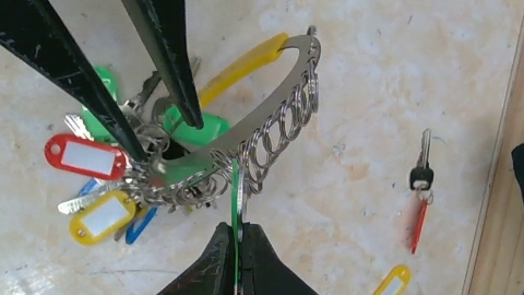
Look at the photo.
- What gripper opening do I need for the yellow-tagged key at x=112, y=212? Reply in plain English.
- The real width of the yellow-tagged key at x=112, y=212 is roughly 2 centimetres.
- What's the red tag at x=71, y=153's width? Reply in plain English.
- A gripper closing on the red tag at x=71, y=153 needs an opening of about 2 centimetres.
- Tell me how far into the scene the red tag at x=71, y=153 sits, measured from the camera. Reply in plain English.
- The depth at the red tag at x=71, y=153 is 26 centimetres.
- Depth reading at the yellow-tagged key at x=112, y=212? Reply in plain English.
- The photo places the yellow-tagged key at x=112, y=212 at a depth of 27 centimetres.
- Figure out the length of the yellow-tagged key at x=112, y=212. Reply in plain English.
- At its longest, the yellow-tagged key at x=112, y=212 measures roughly 4 centimetres.
- Estimate the true distance between the red tag at x=71, y=153 and the yellow-tagged key at x=112, y=212. Reply in plain English.
- Taking depth into account, the red tag at x=71, y=153 and the yellow-tagged key at x=112, y=212 are 4 centimetres apart.
